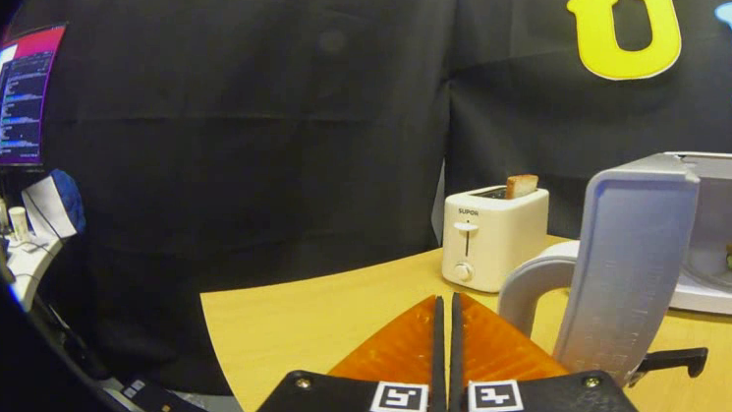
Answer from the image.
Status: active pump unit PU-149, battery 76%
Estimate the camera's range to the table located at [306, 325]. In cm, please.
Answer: 36 cm.
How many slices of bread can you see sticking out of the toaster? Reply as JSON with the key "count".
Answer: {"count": 1}
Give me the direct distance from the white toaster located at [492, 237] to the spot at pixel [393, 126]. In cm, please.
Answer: 59 cm.
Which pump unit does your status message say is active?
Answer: PU-149
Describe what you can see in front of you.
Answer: A white toaster with bread sticking out of the top stands on a light wooden table in front of a black cloth backdrop. To the right is a grey plastic object with a curved part, partly in front of a white appliance, and a yellow decoration hangs above. My orange gripper fingers are at the bottom of the view, and part of a lit screen shows on the far left.
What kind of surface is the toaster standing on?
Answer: It is standing on a light wooden table.
